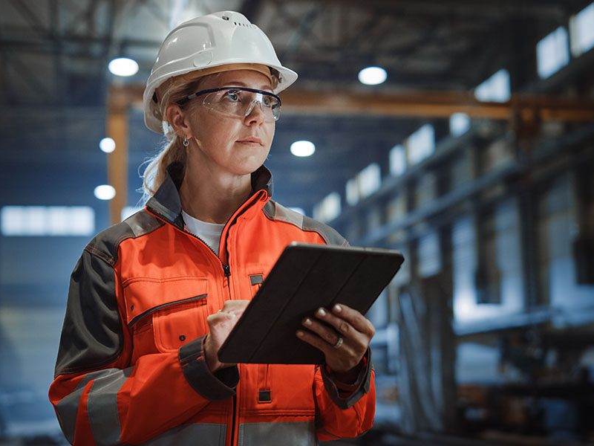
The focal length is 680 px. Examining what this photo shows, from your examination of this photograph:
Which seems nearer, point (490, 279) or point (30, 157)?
point (490, 279)

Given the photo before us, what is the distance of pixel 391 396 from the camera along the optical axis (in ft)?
39.8

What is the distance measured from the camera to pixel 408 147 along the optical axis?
1754 cm

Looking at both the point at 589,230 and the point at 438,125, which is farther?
the point at 438,125

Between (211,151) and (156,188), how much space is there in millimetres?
309

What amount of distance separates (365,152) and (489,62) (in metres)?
4.34

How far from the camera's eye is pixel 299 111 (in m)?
8.78

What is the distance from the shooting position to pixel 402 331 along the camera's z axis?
7.08m

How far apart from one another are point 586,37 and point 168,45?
461 inches

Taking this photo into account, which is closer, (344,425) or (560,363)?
(344,425)

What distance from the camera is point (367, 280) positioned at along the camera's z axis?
136 centimetres

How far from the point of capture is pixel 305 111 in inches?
347

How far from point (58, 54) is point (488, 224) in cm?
988

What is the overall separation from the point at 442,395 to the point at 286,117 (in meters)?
9.71

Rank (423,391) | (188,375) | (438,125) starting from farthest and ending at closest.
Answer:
1. (438,125)
2. (423,391)
3. (188,375)

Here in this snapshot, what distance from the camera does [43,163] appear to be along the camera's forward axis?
18.6 m

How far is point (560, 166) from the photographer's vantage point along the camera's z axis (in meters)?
12.5

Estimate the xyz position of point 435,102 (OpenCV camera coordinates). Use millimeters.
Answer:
(1911, -1655, 9410)

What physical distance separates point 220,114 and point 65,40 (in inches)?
535

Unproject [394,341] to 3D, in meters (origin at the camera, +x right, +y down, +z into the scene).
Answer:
(2.02, 2.45, 14.10)

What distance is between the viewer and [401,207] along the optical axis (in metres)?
18.6

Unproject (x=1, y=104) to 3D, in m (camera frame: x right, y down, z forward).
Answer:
(-6.84, -2.74, 15.62)

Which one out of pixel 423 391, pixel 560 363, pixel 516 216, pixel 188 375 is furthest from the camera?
pixel 516 216
